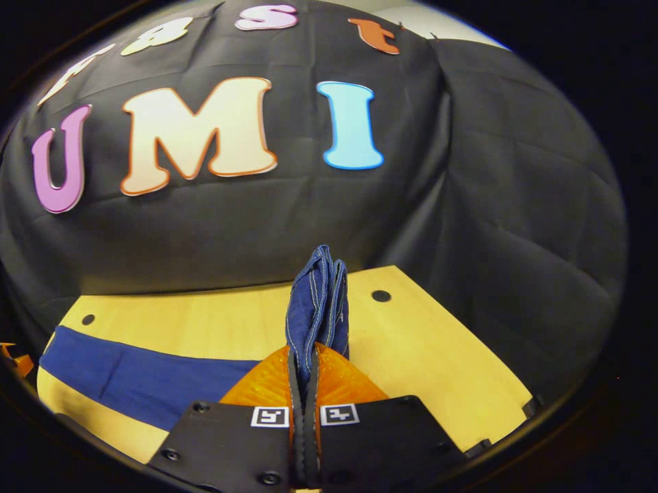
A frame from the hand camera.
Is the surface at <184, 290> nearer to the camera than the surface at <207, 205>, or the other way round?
The surface at <207, 205>.
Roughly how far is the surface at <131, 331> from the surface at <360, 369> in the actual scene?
Roughly 54.1 cm.
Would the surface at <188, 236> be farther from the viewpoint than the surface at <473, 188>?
No.
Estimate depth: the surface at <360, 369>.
Roughly 34.9 cm.
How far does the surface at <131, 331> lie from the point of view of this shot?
Roughly 33.3 cm.
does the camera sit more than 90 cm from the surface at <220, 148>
No.
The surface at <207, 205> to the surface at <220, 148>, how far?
Roughly 15.0 cm.
